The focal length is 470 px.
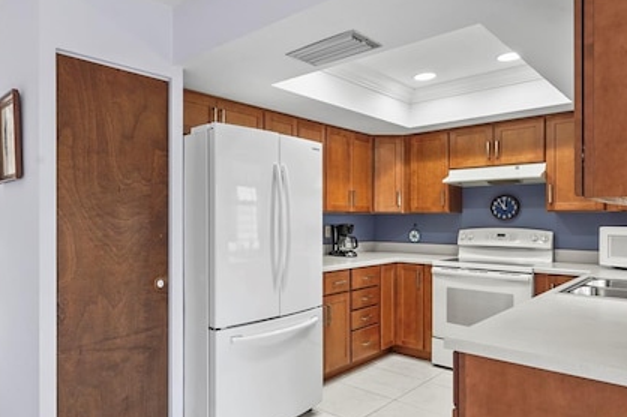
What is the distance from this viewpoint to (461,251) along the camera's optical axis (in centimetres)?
452

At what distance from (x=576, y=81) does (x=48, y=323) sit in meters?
2.17

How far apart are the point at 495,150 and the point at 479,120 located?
0.31 m

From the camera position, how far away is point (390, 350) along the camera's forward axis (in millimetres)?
4417

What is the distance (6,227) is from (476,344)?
2239 millimetres

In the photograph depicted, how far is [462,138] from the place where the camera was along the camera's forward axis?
4.47 metres

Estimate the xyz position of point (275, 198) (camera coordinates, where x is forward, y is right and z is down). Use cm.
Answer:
(273, -23, -5)

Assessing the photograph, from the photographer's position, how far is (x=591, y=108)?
4.68ft

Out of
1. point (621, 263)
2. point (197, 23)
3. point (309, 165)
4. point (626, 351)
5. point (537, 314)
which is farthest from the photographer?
point (621, 263)

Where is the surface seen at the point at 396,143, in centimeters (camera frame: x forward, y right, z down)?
(476, 79, -63)

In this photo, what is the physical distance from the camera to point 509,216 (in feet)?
14.6

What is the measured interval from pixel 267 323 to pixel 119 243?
3.13 ft

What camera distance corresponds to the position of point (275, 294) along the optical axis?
2719 millimetres

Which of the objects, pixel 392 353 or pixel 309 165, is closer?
pixel 309 165

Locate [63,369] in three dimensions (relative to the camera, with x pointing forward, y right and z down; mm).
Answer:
(2009, -1148, 741)

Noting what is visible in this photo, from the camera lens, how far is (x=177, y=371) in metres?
2.51

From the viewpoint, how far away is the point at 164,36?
2494mm

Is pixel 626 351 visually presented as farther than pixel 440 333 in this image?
No

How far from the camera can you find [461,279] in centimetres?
393

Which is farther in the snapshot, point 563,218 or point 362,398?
point 563,218

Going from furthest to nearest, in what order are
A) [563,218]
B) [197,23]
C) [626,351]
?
[563,218] > [197,23] > [626,351]

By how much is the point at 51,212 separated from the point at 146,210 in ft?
1.61

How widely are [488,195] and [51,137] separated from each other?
3840 millimetres
